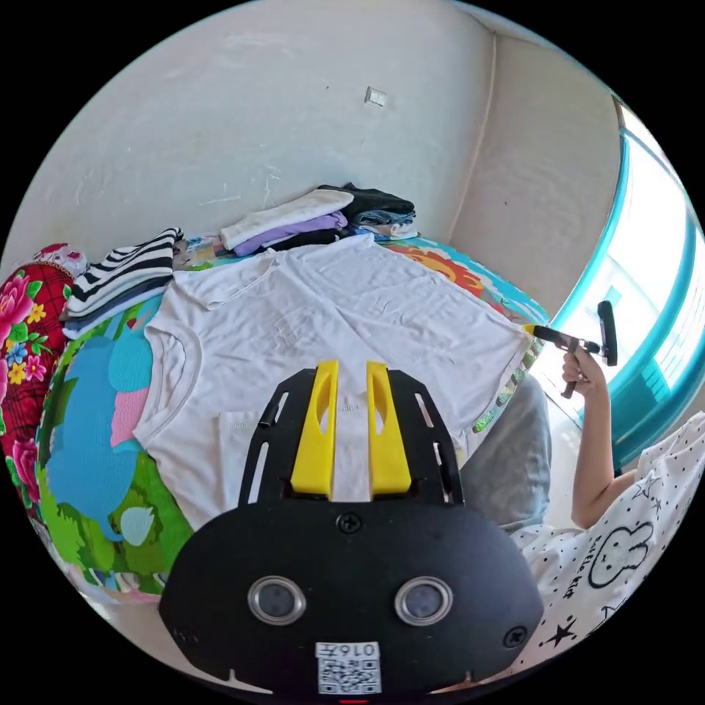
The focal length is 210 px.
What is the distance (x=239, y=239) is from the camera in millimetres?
478

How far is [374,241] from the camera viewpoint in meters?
0.725

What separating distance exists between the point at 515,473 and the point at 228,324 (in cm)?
64.7

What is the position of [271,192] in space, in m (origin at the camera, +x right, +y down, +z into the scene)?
(-0.347, -0.703, 0.662)

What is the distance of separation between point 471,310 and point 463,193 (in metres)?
1.564

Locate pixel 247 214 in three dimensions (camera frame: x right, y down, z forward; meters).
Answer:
(-0.445, -0.609, 0.677)

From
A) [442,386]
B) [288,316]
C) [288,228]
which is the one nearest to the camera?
[442,386]

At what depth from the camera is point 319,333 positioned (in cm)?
31.4

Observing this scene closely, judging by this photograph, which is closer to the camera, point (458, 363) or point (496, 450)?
point (458, 363)

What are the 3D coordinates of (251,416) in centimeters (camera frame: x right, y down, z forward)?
(-11.6, 6.4, 21.3)

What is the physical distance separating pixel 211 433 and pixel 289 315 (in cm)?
22.1

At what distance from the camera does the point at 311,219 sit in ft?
1.893

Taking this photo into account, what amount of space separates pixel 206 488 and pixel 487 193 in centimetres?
202.7

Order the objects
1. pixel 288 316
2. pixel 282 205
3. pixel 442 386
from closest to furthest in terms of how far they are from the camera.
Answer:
pixel 442 386 < pixel 288 316 < pixel 282 205

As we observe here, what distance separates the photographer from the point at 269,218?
20.57 inches

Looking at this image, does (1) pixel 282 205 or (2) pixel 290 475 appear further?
(1) pixel 282 205

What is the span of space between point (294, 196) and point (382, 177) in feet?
1.660

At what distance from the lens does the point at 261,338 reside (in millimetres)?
298

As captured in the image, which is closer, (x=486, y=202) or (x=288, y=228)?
(x=288, y=228)

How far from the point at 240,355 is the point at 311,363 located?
0.107 m

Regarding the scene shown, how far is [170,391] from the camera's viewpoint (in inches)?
8.31

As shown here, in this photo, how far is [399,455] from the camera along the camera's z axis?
0.228ft

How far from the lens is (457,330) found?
37.3cm
